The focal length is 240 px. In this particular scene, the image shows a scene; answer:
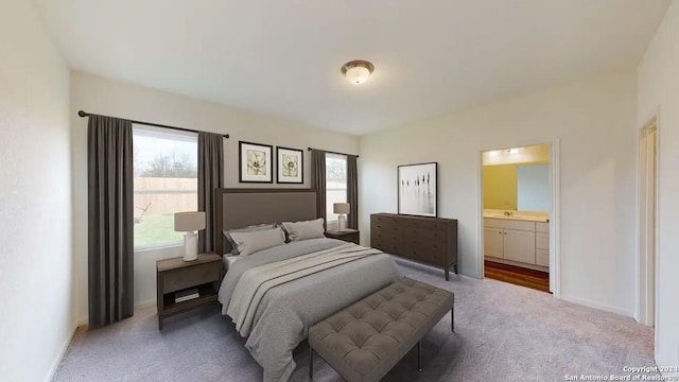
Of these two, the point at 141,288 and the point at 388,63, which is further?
the point at 141,288

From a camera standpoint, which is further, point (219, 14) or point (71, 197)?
point (71, 197)

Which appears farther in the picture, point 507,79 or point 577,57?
point 507,79

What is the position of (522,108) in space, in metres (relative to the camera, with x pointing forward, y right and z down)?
(3.38, 2.54, -1.14)

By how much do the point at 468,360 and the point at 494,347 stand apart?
0.35 meters

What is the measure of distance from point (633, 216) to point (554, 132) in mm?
1230

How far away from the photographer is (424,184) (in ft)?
14.7

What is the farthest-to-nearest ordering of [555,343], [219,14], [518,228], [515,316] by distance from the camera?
[518,228] → [515,316] → [555,343] → [219,14]

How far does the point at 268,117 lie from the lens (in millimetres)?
4066

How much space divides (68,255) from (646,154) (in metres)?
5.87

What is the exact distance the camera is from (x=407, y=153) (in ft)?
15.6

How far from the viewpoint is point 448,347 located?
2193mm

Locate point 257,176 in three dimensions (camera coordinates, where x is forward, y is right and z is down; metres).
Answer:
(3.91, -1.32, -0.23)

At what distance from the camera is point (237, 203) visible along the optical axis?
3.50 m

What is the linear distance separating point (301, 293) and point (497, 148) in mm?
3429

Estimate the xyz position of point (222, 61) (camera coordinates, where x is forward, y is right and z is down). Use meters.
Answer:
(2.38, -1.14, -1.27)

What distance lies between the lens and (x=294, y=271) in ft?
7.80

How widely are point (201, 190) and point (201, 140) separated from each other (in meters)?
0.68

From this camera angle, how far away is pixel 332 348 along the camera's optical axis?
160cm

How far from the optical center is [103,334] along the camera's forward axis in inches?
95.7

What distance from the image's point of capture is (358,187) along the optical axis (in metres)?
5.53

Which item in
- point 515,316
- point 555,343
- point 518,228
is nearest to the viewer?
point 555,343

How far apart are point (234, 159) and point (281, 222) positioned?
1204 millimetres
